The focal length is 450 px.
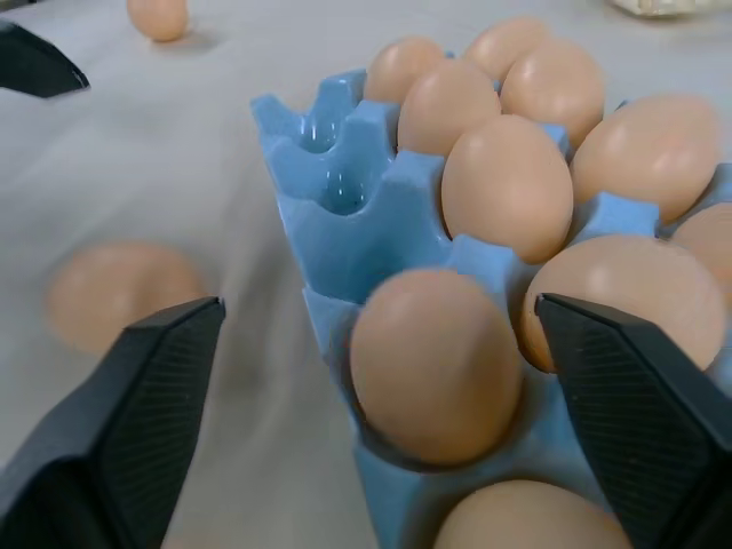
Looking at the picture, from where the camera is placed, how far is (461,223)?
142 mm

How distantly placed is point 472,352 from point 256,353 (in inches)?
3.71

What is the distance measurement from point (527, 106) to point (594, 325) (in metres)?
0.134

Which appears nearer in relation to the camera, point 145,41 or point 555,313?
point 555,313

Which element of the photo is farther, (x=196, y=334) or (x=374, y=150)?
(x=374, y=150)

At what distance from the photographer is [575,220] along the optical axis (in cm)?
14.8

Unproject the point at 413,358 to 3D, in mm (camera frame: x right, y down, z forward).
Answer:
(12, 18, 96)

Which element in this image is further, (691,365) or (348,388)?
(348,388)

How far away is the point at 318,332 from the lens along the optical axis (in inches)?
4.53

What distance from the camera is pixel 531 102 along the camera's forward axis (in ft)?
0.608

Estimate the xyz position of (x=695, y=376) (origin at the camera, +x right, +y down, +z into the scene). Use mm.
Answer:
(48, 15, 63)

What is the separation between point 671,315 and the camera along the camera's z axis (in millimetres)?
101

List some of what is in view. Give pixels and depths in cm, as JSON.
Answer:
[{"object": "egg", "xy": [435, 364], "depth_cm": 9.5}]

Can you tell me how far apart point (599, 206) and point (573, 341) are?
7.4 centimetres

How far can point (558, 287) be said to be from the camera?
4.48 inches

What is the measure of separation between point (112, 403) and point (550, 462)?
86 mm

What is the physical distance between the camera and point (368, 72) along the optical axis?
0.222 meters

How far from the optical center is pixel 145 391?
0.209ft
